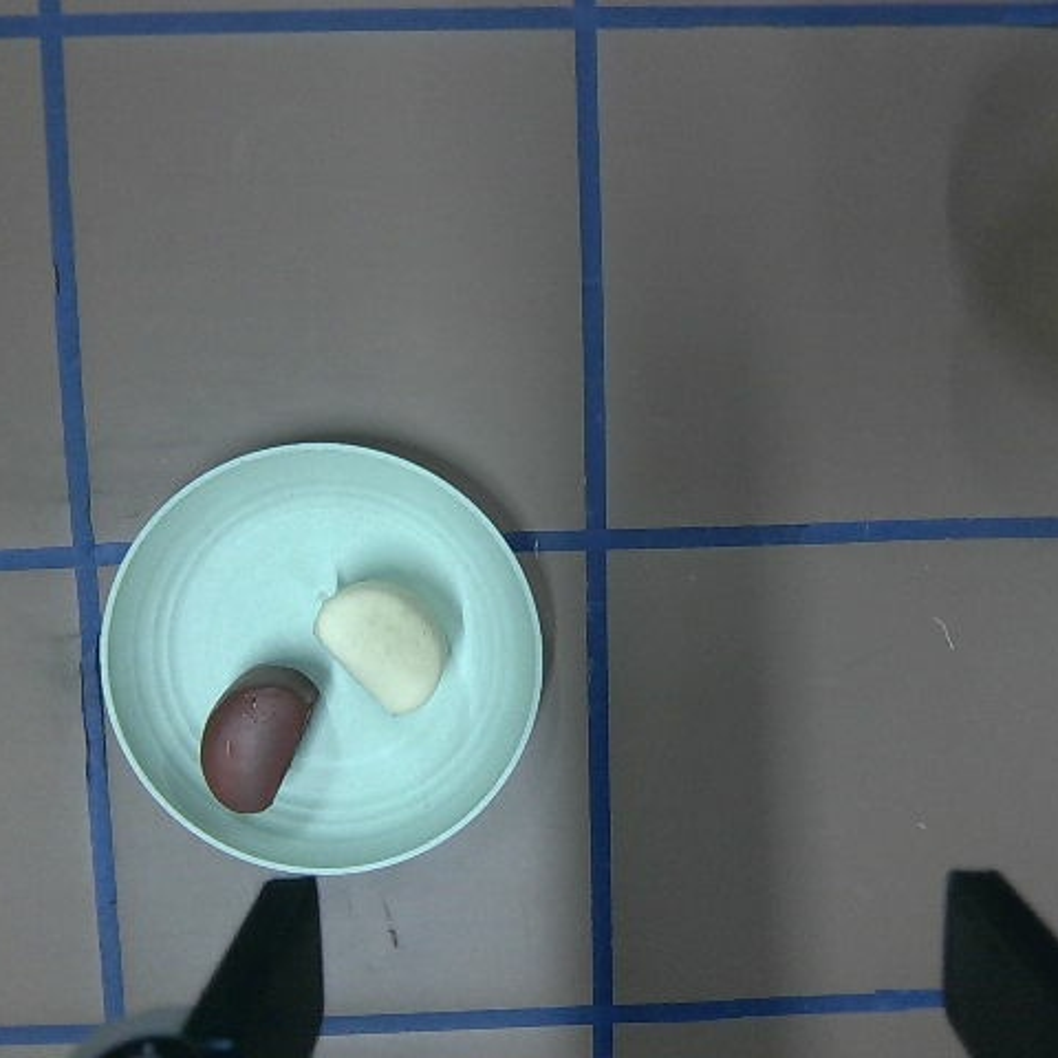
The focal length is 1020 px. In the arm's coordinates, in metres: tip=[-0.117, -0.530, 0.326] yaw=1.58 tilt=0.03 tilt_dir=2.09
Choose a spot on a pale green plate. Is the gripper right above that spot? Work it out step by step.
Pale green plate: pixel (232, 598)
Going straight down, the gripper lands at: (555, 588)
Offset right in the picture ≈ -0.153 m
Offset up in the picture ≈ -0.003 m
Picture right, in the arm's axes = (cos(yaw), sin(yaw)) = (cos(1.58), sin(1.58)) = (-0.009, 1.000)
Picture up, in the arm's axes = (-sin(yaw), cos(yaw)) = (-1.000, -0.009)
Move = offset right × picture right + offset up × picture up = -0.153 × (-0.009, 1.000) + (-0.003) × (-1.000, -0.009) = (0.004, -0.153) m
Goal = tip + move = (-0.117, -0.530) + (0.004, -0.153) = (-0.113, -0.683) m
Length of the move = √(0.004² + (-0.153)²) = 0.153 m
Lined up (within 0.02 m)? 0.153 ≥ 0.02, so no
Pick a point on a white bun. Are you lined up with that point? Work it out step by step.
White bun: pixel (382, 644)
Going straight down, the gripper lands at: (555, 588)
Offset right in the picture ≈ -0.077 m
Offset up in the picture ≈ -0.018 m
Picture right, in the arm's axes = (cos(yaw), sin(yaw)) = (cos(1.58), sin(1.58)) = (-0.009, 1.000)
Picture up, in the arm's axes = (-sin(yaw), cos(yaw)) = (-1.000, -0.009)
Move = offset right × picture right + offset up × picture up = -0.077 × (-0.009, 1.000) + (-0.018) × (-1.000, -0.009) = (0.019, -0.077) m
Goal = tip + move = (-0.117, -0.530) + (0.019, -0.077) = (-0.098, -0.607) m
Length of the move = √(0.019² + (-0.077)²) = 0.079 m
Lined up (within 0.02 m)? 0.079 ≥ 0.02, so no
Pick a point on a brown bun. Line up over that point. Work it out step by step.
Brown bun: pixel (256, 743)
Going straight down, the gripper lands at: (555, 588)
Offset right in the picture ≈ -0.133 m
Offset up in the picture ≈ -0.062 m
Picture right, in the arm's axes = (cos(yaw), sin(yaw)) = (cos(1.58), sin(1.58)) = (-0.009, 1.000)
Picture up, in the arm's axes = (-sin(yaw), cos(yaw)) = (-1.000, -0.009)
Move = offset right × picture right + offset up × picture up = -0.133 × (-0.009, 1.000) + (-0.062) × (-1.000, -0.009) = (0.063, -0.132) m
Goal = tip + move = (-0.117, -0.530) + (0.063, -0.132) = (-0.054, -0.662) m
Length of the move = √(0.063² + (-0.132)²) = 0.146 m
Lined up already (within 0.02 m)? 0.146 ≥ 0.02, so no
